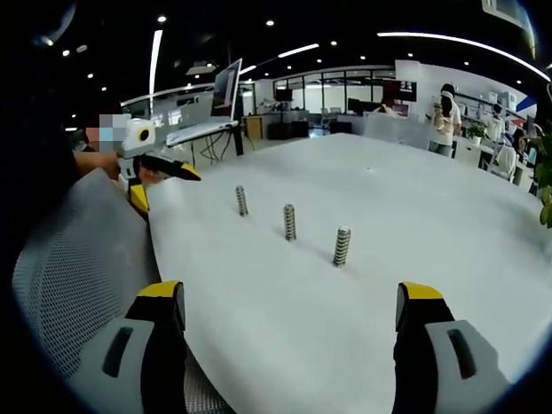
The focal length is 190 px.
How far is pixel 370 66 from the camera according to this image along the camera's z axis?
3.661 meters

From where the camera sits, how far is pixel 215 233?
320 millimetres

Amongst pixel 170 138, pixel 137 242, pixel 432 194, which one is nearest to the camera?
pixel 137 242

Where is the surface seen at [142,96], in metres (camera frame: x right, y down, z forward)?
(-4.171, -3.370, 3.948)

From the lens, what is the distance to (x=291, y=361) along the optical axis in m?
0.131

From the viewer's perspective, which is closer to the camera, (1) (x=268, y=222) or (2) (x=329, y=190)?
(1) (x=268, y=222)

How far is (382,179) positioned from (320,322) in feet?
1.439

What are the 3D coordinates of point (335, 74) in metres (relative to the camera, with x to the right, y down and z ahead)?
(1.774, -4.029, 4.498)

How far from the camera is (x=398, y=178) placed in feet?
1.529

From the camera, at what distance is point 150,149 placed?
299 mm

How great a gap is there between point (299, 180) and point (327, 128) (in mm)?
5059

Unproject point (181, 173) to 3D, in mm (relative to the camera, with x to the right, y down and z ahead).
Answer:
(-184, -65, 330)

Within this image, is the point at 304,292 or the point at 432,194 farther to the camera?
the point at 432,194

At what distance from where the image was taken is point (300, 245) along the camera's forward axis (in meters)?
0.277

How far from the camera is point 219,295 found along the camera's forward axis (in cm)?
20.7

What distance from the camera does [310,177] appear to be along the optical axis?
510 millimetres

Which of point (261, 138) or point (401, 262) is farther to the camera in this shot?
point (261, 138)

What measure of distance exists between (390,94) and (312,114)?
2980 millimetres

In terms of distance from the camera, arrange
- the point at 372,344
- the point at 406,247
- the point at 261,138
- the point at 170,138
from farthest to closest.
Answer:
the point at 261,138 > the point at 170,138 > the point at 406,247 > the point at 372,344

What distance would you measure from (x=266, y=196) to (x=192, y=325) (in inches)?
12.42

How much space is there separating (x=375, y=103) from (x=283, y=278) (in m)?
5.245

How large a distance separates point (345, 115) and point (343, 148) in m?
4.551

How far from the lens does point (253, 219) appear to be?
0.350 m
